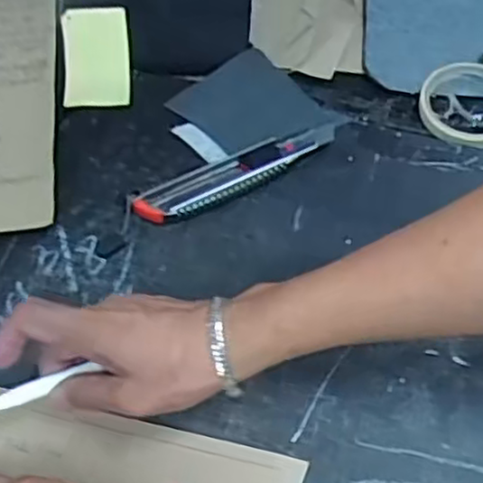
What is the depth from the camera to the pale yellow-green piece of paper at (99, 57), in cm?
60.2
